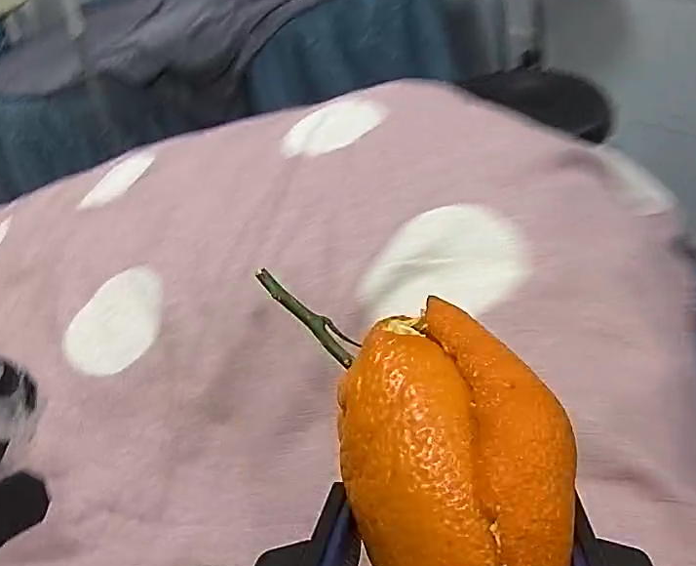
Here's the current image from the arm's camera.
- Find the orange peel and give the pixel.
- (454, 483)
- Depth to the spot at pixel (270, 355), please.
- 28.1 cm
